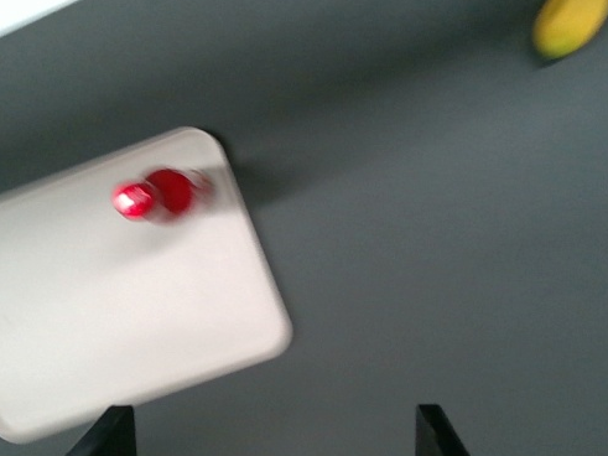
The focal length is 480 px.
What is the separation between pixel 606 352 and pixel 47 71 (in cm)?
70.9

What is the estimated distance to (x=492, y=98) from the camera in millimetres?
524

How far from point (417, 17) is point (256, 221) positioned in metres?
0.278

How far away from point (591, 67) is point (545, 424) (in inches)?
16.19

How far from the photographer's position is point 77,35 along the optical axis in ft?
1.686

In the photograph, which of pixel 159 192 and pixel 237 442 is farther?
pixel 237 442

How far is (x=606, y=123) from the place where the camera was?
1.728 ft

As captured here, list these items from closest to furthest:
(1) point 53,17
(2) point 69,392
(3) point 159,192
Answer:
(3) point 159,192 < (1) point 53,17 < (2) point 69,392

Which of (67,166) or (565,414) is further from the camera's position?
(565,414)

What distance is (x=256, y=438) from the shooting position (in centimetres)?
56.2

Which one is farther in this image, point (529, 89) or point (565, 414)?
point (565, 414)

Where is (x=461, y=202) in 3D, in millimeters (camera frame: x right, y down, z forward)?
(176, -28, 536)

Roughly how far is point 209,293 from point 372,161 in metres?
0.234

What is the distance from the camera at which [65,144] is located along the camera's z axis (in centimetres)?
52.4

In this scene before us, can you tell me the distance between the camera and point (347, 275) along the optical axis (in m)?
0.542

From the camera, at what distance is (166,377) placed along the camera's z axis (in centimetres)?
55.0

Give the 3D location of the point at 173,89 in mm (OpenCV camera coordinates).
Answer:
(-141, -149, 521)

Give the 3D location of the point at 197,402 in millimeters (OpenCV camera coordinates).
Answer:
(-126, 207, 555)

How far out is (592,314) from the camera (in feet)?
1.806

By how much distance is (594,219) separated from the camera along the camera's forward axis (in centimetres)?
53.9

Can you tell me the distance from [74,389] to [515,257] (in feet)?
1.757

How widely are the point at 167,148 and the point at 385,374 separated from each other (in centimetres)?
35.8

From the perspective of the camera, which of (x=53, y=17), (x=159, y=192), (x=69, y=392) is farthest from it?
(x=69, y=392)
